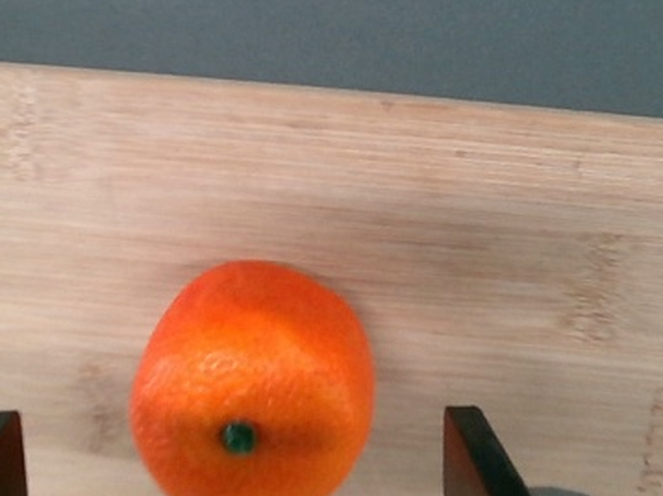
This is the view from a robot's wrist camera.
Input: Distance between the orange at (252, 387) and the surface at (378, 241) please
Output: approximately 6.8 cm
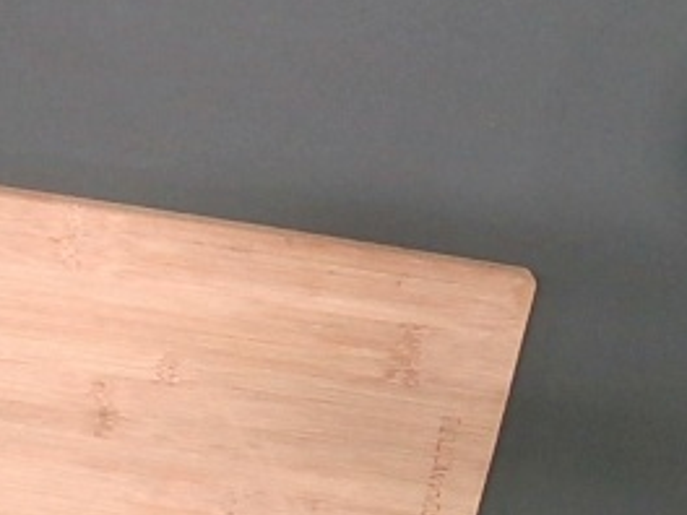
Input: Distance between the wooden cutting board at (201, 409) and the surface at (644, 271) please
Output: approximately 24.3 cm
